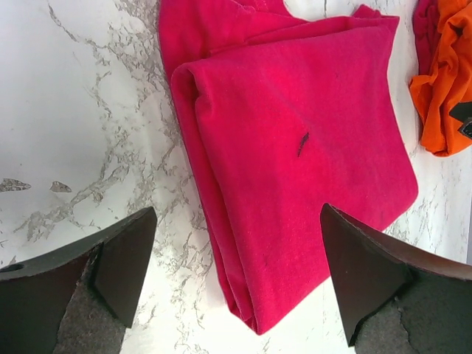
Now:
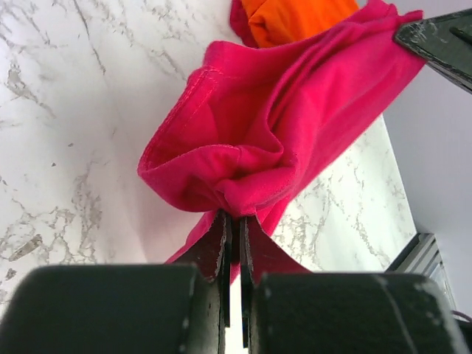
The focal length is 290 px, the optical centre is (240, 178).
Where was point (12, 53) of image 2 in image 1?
out of view
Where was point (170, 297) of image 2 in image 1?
on the gripper
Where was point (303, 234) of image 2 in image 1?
hidden
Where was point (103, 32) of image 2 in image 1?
out of view
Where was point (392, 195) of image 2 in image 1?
[460, 237]
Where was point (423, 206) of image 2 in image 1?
out of view
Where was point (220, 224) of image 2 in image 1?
on the gripper
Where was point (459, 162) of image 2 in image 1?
out of view
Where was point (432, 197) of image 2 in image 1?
out of view
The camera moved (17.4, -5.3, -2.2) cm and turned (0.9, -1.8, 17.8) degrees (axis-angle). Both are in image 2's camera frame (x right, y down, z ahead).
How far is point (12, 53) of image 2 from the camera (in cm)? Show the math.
In image 1: out of view, so can't triangulate
Depth by eye ≈ 24.2 cm
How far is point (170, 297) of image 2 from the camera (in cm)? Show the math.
In image 1: it moves with the camera, so can't triangulate
Depth by eye ≈ 3.2 cm
